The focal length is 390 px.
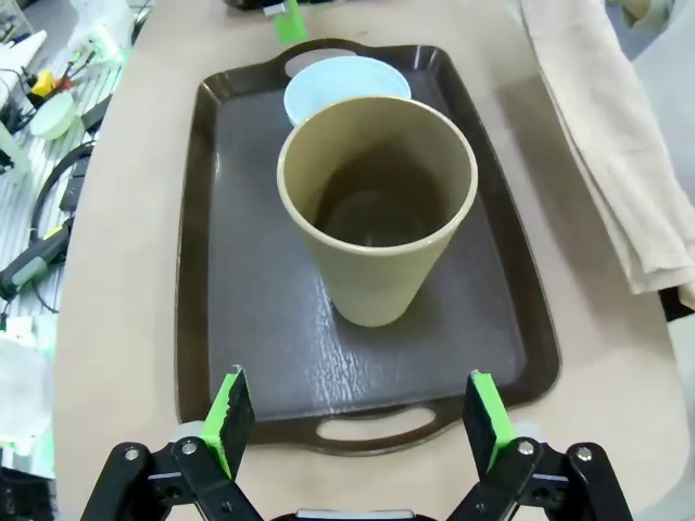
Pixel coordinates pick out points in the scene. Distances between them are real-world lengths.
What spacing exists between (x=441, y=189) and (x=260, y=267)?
17.7cm

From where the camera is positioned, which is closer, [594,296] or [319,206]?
[319,206]

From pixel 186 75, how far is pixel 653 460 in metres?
0.666

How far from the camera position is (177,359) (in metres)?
0.268

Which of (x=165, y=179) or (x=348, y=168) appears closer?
(x=348, y=168)

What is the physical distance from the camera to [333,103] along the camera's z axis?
17.8cm

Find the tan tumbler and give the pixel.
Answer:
[376,217]

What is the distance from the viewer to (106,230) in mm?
354

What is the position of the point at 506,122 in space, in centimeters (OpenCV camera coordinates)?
(16.3, -15.7, 37.7)

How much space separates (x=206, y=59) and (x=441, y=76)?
30.7 centimetres

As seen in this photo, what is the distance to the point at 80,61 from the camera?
64.9 centimetres

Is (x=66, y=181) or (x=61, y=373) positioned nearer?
(x=61, y=373)

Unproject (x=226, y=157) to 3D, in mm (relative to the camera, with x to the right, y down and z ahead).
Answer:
(-127, -112, 370)

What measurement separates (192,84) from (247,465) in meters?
0.433

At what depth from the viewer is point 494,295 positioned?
1.002ft

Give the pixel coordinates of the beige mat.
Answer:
(598, 130)

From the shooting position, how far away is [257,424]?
0.898 ft

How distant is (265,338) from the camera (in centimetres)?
30.0

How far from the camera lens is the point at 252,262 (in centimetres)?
32.5
